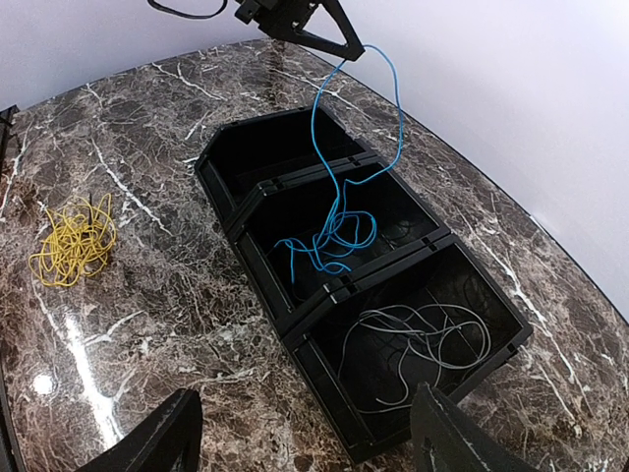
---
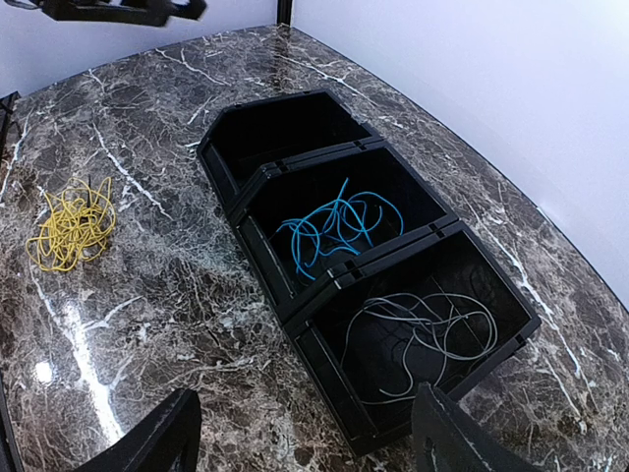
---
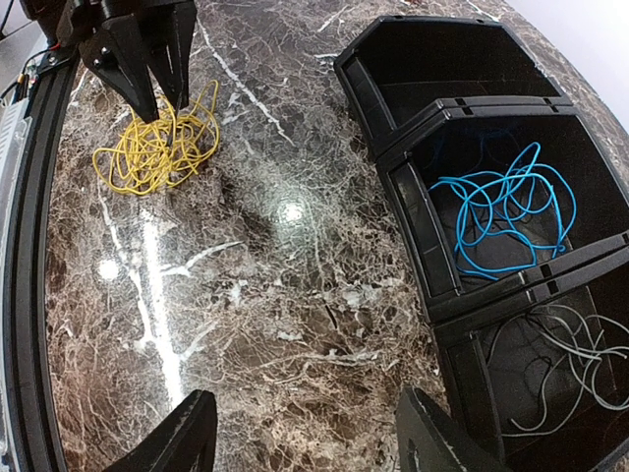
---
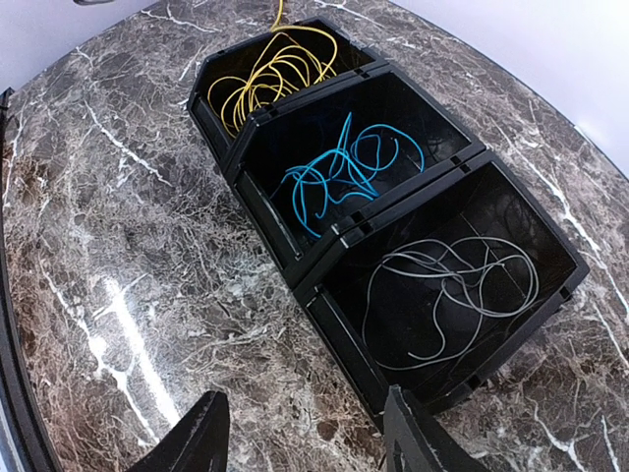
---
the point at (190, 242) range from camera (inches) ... 11.7
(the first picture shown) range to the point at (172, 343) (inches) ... 11.2
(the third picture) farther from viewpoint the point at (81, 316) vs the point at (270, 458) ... point at (81, 316)
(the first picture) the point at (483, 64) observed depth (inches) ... 17.3
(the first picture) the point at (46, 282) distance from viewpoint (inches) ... 11.9
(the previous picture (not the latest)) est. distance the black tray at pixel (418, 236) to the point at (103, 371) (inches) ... 9.4
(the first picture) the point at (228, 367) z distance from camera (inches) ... 11.0
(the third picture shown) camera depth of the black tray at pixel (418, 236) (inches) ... 8.1
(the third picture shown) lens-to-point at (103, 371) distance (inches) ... 7.9
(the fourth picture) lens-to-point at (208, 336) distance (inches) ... 10.2
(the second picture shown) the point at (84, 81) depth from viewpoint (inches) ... 21.6
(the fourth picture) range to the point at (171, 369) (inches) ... 9.8
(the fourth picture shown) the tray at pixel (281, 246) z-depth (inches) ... 9.7
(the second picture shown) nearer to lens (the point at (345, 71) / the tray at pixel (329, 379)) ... tray at pixel (329, 379)
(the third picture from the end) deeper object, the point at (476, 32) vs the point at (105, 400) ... point at (476, 32)
